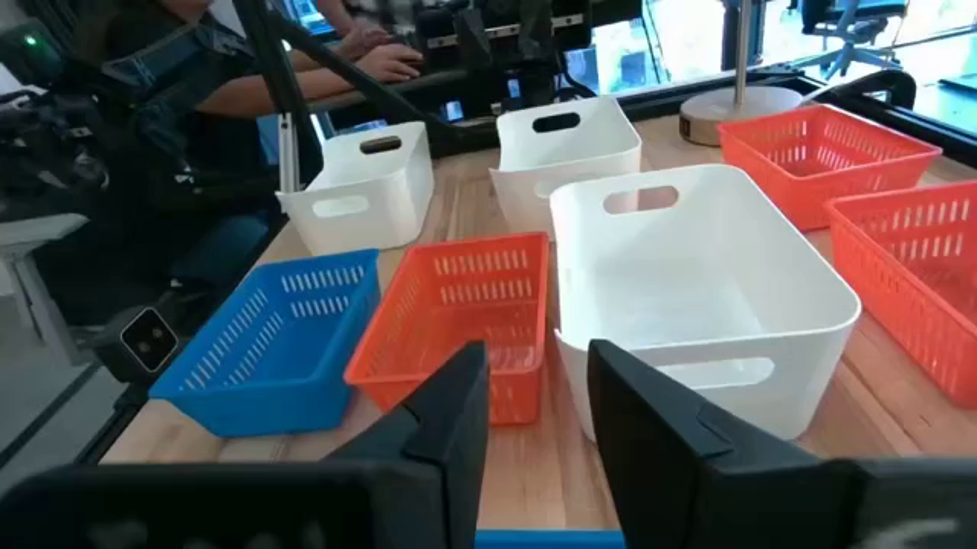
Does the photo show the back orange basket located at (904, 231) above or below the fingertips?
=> In the photo, the back orange basket located at (904, 231) is above the fingertips.
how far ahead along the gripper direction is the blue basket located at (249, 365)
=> Close to 235 millimeters.
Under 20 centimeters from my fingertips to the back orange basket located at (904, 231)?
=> no
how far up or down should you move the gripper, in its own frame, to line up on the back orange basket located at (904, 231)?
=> Go 35 millimeters down.
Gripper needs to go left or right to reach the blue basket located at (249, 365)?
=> I'm going with left.
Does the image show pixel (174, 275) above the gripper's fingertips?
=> Yes.
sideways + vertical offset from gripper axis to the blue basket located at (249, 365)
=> You'd move 201 millimeters left and 142 millimeters down.
